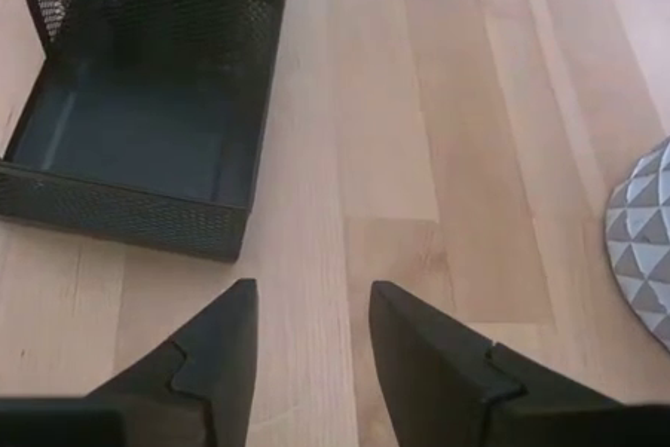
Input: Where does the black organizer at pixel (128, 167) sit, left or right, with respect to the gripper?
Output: left
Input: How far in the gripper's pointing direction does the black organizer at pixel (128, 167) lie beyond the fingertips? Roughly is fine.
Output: about 11cm
